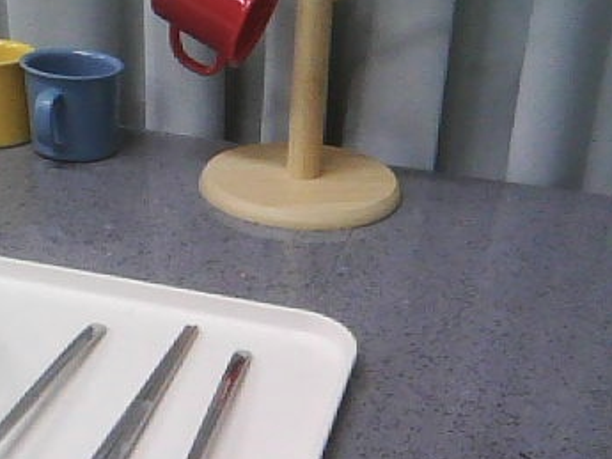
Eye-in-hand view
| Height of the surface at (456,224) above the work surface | 0.000 m |
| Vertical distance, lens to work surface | 0.247 m |
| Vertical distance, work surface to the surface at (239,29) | 0.115 m |
